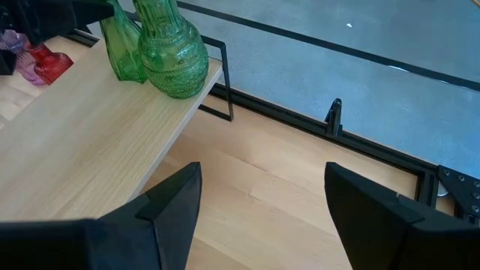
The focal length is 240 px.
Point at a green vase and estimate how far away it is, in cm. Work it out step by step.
Position in the image: (174, 56)
Opposite edges: (139, 51), (204, 44)
Size in pixels = √((204 − 139)² + (51 − 44)²) = 65 px
Physical size ≈ 6.8 cm
Depth = focal length × physical size / size in pixels = 240 × 6.8 / 65 = 25.1 cm
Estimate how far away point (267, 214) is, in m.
0.37
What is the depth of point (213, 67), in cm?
32.4
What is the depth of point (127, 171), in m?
0.26
